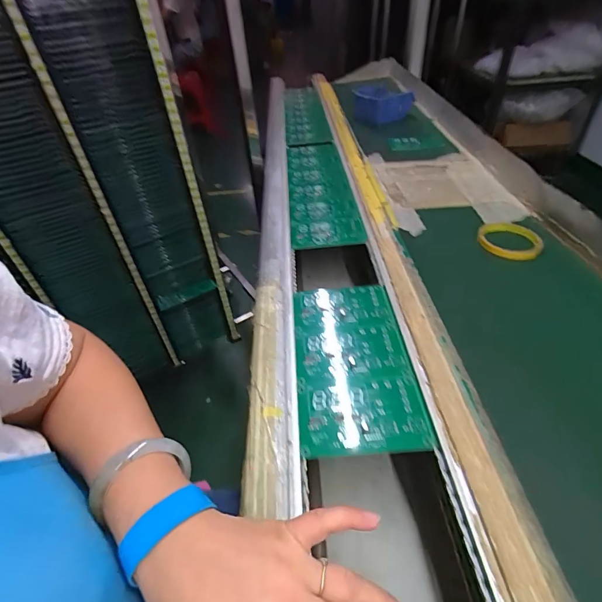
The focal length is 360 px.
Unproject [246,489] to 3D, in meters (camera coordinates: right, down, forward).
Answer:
(-0.044, 0.155, 0.296)

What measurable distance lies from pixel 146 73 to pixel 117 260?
0.404 meters

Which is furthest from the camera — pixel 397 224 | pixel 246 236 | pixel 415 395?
pixel 246 236

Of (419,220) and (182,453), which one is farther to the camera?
(419,220)

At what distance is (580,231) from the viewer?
1.644ft

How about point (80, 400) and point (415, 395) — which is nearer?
point (80, 400)

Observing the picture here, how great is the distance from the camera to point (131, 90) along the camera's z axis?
30.02 inches

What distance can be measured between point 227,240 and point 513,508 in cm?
218.0

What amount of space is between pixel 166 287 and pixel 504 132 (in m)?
2.346

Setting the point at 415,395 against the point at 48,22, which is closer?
the point at 415,395

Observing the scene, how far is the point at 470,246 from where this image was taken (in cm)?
54.1

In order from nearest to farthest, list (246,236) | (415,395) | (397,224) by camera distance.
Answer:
(415,395) < (397,224) < (246,236)

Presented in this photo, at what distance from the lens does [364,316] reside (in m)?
0.451

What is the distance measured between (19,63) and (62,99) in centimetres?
10.3

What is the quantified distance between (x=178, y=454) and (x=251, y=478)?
0.217 feet

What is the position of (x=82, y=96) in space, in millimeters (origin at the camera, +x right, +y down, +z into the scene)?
(-430, -402, 709)

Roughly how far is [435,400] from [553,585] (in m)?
0.148

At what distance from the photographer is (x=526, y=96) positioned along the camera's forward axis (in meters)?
1.990

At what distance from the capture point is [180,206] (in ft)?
2.832

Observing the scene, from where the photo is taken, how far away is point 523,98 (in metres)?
2.013

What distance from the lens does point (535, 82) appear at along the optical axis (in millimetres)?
1925

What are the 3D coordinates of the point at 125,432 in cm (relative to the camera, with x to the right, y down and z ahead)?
(-14.9, 11.2, 30.6)

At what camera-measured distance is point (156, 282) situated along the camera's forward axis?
0.932 meters
